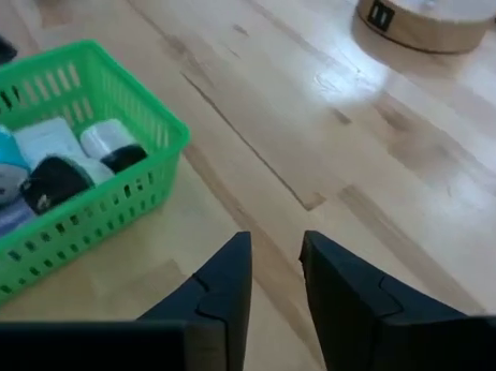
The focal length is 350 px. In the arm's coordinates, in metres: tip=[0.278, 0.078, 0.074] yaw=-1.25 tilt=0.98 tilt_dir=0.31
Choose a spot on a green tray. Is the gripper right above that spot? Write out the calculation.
Green tray: at (70, 84)
Spot straight below the gripper: (267, 326)
Error right in the picture: about -0.127 m
Error up in the picture: about 0.140 m
Picture right, in the arm's axes = (cos(yaw), sin(yaw)) = (cos(-1.25), sin(-1.25)) = (0.315, -0.949)
Picture up, in the arm's axes = (-sin(yaw), cos(yaw)) = (0.949, 0.315)
Move = error right * picture right + error up * picture up = -0.127 * (0.315, -0.949) + 0.140 * (0.949, 0.315) = (0.093, 0.165) m
Goal = tip + move = (0.278, 0.078) + (0.093, 0.165) = (0.371, 0.243) m
Distance to move = sqrt(0.093^2 + 0.165^2) = 0.189 m
Lined up (within 0.02 m)? 0.189 >= 0.02, so no
